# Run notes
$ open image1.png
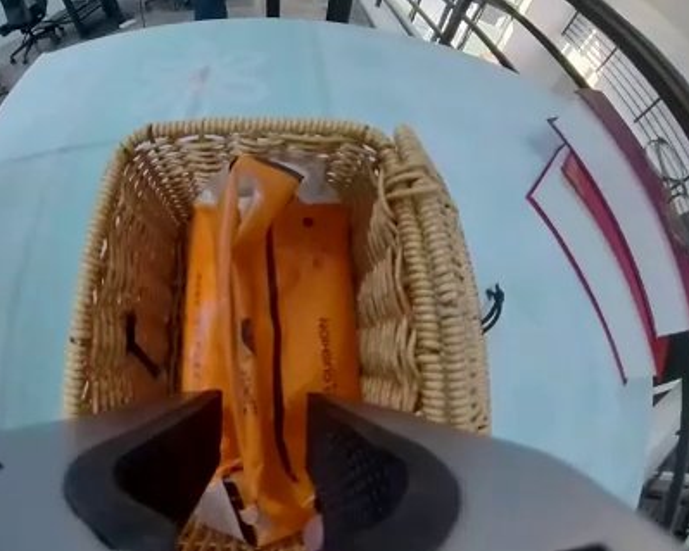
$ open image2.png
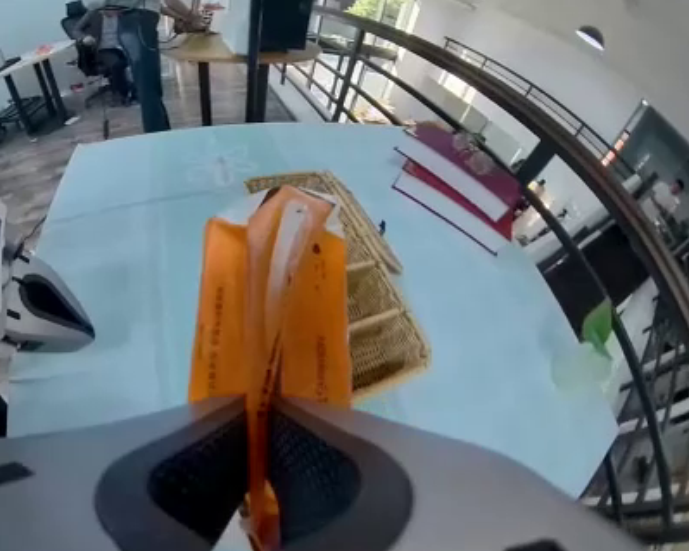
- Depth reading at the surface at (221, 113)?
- That's 189.7 centimetres.
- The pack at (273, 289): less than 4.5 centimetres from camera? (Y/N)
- N.
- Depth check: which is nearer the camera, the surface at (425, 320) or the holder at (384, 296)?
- the holder at (384, 296)
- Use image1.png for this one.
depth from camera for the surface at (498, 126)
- Around 29.0 centimetres.
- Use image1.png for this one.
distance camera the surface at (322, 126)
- The surface at (322, 126) sits about 10.2 centimetres away.
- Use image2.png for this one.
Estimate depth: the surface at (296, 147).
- The surface at (296, 147) sits about 55.9 centimetres away.
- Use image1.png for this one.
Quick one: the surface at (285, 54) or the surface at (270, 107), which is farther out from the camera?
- It's the surface at (285, 54).
